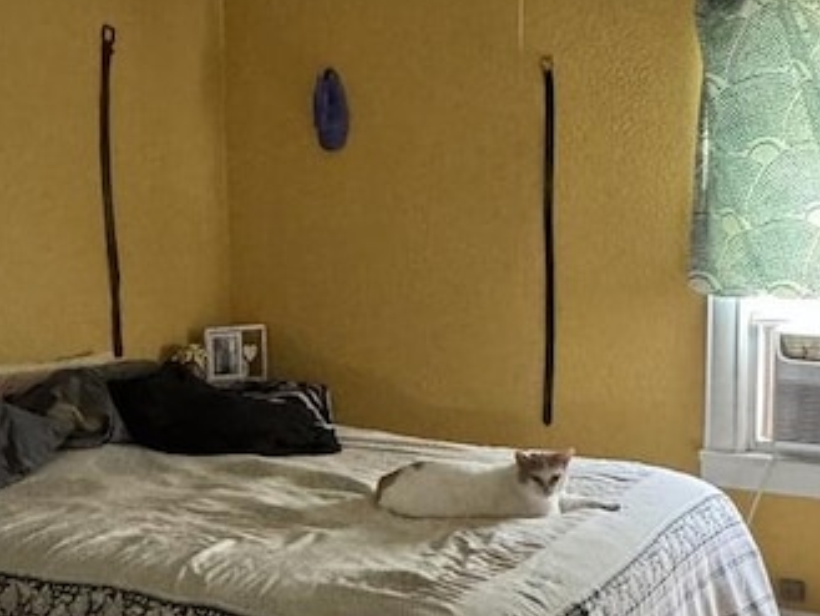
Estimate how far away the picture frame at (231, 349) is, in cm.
468.0
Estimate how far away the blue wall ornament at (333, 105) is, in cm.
448.4
